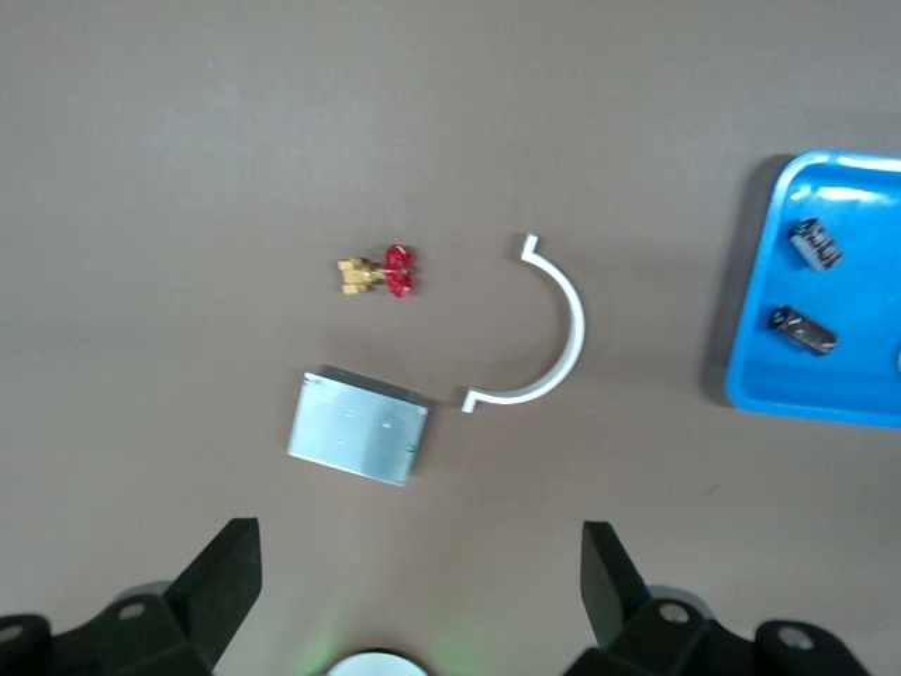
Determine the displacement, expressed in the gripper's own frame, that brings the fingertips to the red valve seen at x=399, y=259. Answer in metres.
Left: 0.045 m, up: 0.111 m and forward: 0.378 m.

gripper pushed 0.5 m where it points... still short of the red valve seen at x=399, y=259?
Nope.

